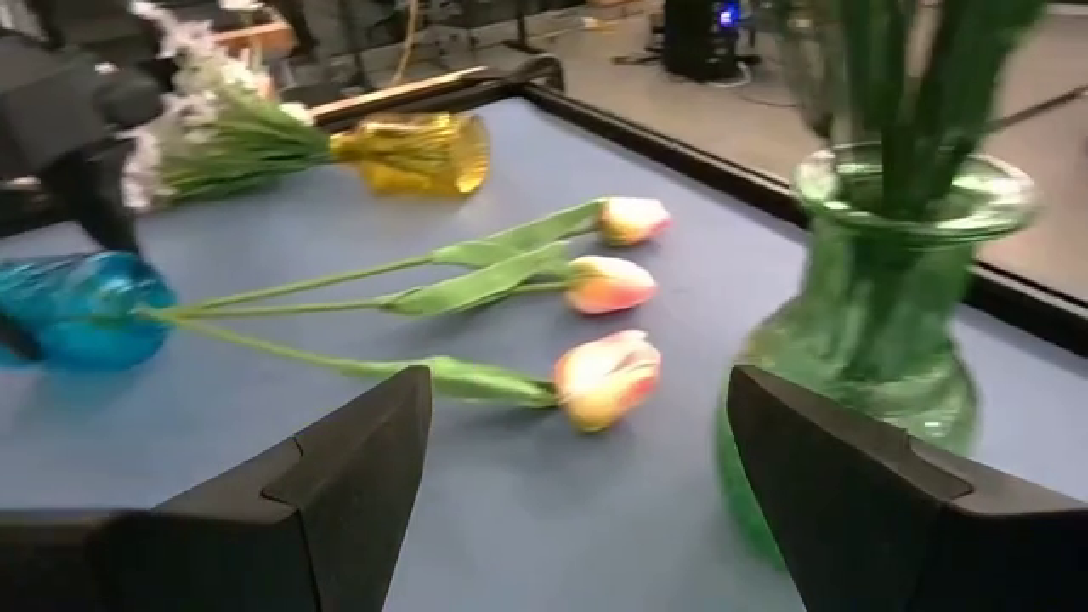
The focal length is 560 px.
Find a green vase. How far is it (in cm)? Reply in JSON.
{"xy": [855, 340], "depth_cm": 13.9}
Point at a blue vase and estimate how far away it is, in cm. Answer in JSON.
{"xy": [73, 296], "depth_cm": 27.3}
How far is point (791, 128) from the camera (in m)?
2.531
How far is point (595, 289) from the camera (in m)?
0.295
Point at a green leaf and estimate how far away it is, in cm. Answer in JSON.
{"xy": [485, 286], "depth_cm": 31.1}
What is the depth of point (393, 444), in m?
0.083
